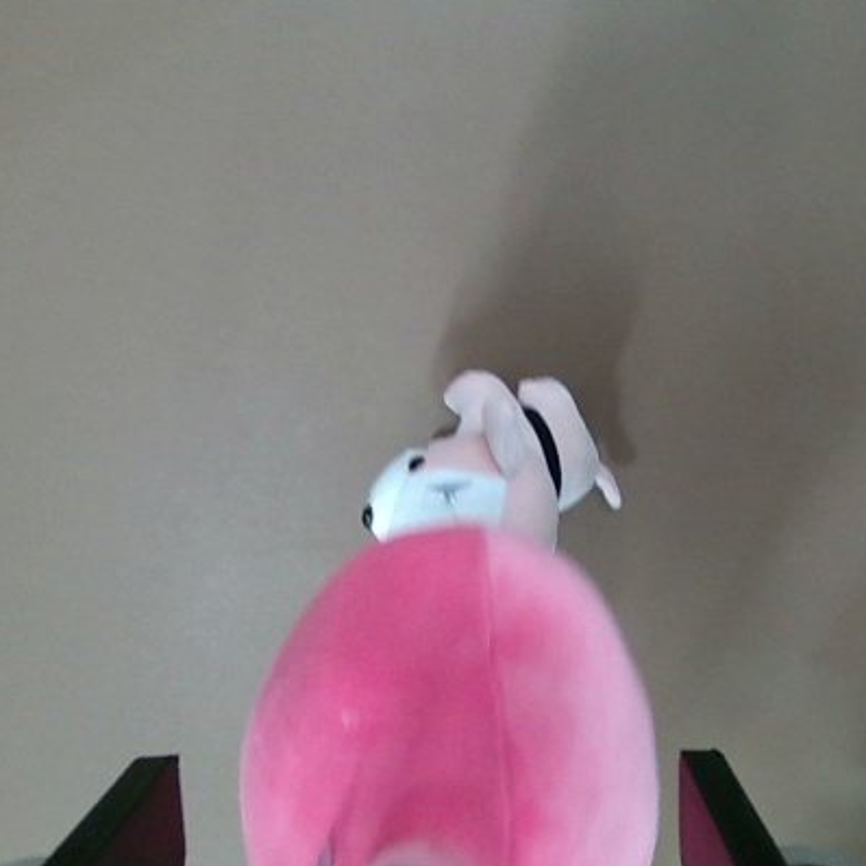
the toy at [458, 736] z-depth	0.219 m
the toy at [458, 736] lateral position vs fingertips	0.004 m right
